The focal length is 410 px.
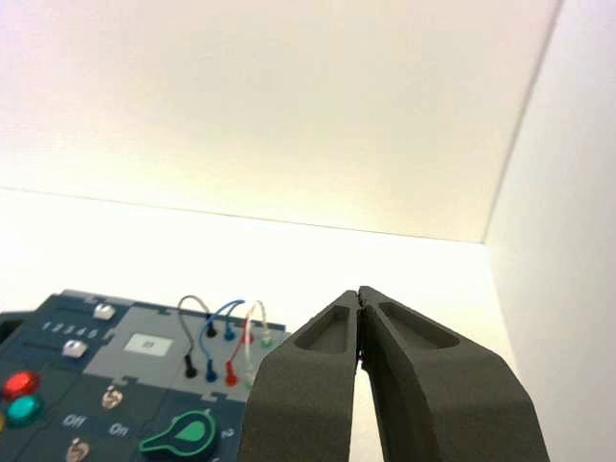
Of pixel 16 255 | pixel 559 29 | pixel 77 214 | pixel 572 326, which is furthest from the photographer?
pixel 77 214

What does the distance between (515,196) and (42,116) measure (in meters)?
0.869

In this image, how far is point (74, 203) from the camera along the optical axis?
2.874 feet

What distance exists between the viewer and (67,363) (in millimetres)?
463

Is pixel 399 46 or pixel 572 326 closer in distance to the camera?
pixel 572 326

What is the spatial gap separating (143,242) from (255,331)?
38.2cm

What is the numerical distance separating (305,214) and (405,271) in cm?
23.1

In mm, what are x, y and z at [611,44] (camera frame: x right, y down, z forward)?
(328, -202, 421)

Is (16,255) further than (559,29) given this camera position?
Yes

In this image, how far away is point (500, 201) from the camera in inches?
27.99

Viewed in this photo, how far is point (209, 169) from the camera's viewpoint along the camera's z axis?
0.802m

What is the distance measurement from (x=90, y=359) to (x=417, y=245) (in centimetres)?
56.3

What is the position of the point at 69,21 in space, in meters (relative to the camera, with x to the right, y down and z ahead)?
(-0.389, -0.343, 0.689)

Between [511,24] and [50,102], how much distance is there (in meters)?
0.800

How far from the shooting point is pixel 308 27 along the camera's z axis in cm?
62.5

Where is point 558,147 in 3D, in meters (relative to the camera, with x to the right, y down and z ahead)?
(0.327, -0.109, 0.514)

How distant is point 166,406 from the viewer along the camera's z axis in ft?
1.383

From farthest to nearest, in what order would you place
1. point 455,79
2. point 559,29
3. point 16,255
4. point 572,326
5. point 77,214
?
point 77,214
point 16,255
point 455,79
point 559,29
point 572,326

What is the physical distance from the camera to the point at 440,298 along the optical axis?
66.6 centimetres

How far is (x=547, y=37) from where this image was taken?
572 millimetres

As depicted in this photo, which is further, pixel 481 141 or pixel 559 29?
pixel 481 141

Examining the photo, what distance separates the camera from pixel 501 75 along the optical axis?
2.006 ft

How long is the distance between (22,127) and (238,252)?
0.496 metres
